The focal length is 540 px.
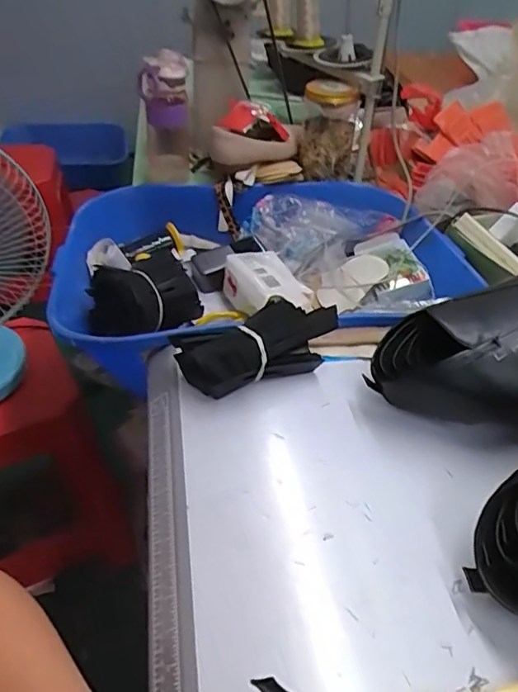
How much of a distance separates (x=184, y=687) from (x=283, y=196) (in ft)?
2.892

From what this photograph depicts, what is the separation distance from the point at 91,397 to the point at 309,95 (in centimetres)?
107.1

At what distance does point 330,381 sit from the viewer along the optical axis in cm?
63.2

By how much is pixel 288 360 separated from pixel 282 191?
0.566m

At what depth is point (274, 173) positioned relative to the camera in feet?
3.494

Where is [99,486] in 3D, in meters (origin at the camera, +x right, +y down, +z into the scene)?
(-0.343, 0.302, 1.172)

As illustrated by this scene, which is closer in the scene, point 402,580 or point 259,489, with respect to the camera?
point 402,580

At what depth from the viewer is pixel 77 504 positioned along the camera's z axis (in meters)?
1.190

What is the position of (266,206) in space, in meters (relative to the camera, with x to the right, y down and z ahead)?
(0.013, -0.261, 1.024)

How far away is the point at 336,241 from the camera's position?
102.7cm

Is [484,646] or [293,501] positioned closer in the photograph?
[484,646]

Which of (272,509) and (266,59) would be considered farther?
(266,59)

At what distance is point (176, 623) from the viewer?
424mm

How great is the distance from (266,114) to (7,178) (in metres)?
0.554

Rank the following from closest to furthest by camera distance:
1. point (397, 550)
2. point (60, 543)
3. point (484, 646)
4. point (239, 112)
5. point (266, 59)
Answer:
point (484, 646) < point (397, 550) < point (239, 112) < point (60, 543) < point (266, 59)

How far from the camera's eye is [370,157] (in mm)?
1107

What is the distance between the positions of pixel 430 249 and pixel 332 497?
0.596 m

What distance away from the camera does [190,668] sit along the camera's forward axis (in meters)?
0.393

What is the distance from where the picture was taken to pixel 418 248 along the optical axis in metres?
0.966

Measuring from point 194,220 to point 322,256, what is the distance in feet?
0.860

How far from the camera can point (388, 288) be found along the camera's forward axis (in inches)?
36.04

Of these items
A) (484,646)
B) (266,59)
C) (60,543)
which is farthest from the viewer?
(266,59)

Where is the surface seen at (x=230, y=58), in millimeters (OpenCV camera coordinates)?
(-54, -550, 1043)
